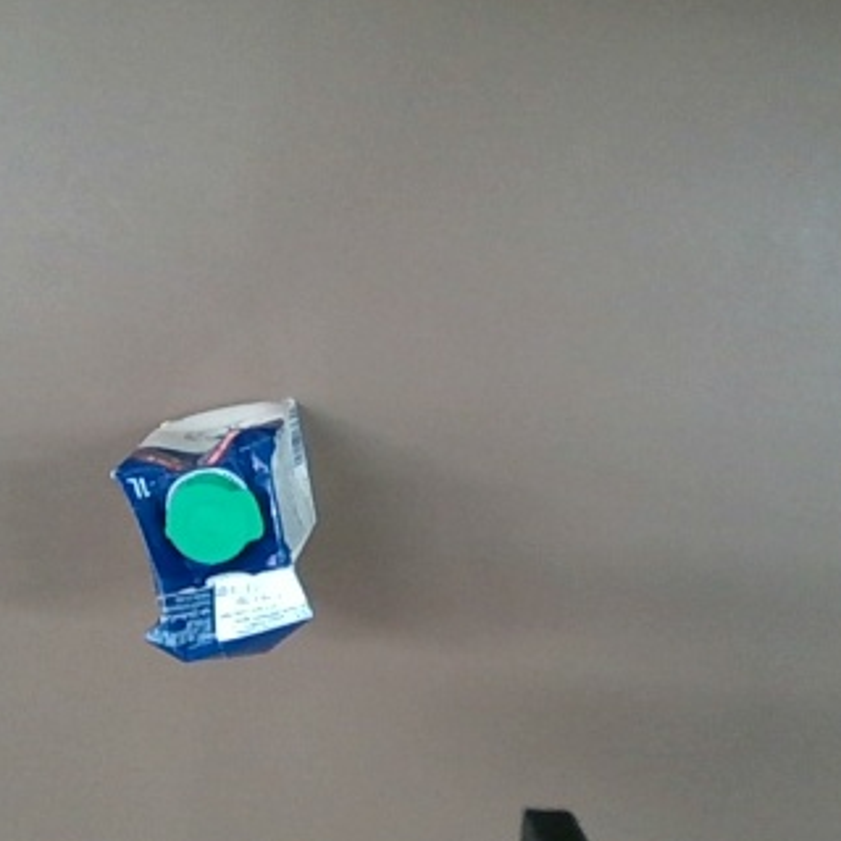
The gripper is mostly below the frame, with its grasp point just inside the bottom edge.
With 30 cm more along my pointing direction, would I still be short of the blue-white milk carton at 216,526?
no
